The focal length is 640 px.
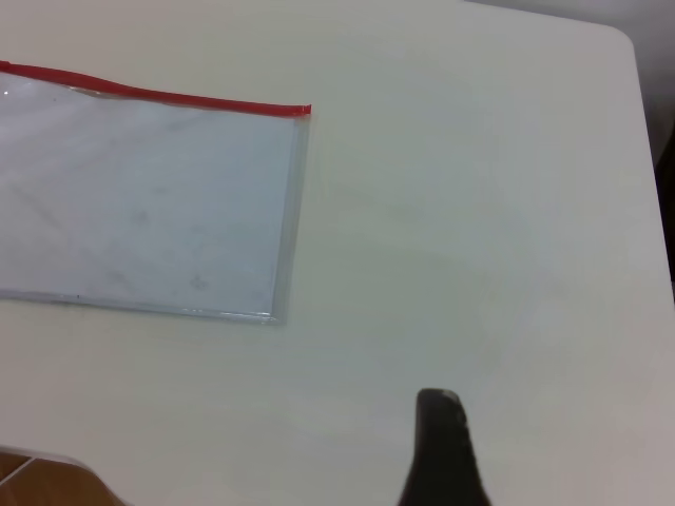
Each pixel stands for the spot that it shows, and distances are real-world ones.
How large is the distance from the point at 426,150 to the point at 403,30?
171 mm

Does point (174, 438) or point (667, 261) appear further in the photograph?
point (667, 261)

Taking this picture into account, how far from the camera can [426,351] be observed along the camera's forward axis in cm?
50.5

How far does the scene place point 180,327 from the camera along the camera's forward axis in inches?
19.65

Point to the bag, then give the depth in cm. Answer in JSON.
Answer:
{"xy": [138, 211], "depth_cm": 55.1}

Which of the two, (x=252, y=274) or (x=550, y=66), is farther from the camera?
(x=550, y=66)

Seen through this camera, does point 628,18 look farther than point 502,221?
Yes

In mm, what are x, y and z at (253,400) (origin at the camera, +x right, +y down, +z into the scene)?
(-58, 105, 473)

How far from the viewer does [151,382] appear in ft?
1.556

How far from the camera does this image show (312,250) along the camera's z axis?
21.51 inches

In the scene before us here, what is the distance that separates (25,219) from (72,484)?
226 millimetres

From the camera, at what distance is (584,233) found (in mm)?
580

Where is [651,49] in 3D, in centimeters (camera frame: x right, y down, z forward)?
(38.1, -25.1, 77.3)

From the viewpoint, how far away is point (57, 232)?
1.752 feet

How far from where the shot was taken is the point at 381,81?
0.661 metres

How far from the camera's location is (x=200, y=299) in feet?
1.681

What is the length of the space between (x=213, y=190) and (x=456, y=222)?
0.716 ft

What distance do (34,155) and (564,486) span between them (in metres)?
0.511
